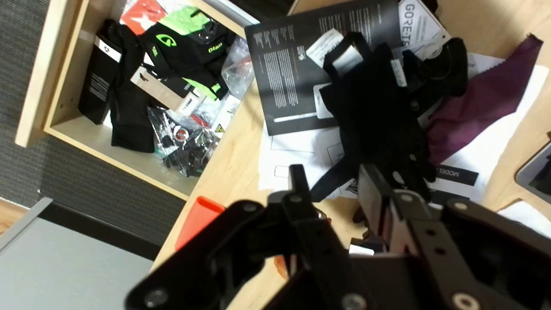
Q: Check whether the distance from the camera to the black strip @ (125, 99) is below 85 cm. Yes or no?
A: Yes.
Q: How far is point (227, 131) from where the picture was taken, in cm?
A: ~39.9 cm.
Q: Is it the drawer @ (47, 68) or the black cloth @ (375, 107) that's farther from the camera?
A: The drawer.
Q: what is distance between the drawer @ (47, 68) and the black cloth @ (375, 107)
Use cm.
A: ~47.2 cm.
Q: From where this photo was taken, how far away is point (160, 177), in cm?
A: ~60.3 cm.
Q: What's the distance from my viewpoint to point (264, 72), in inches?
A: ~14.1 in.
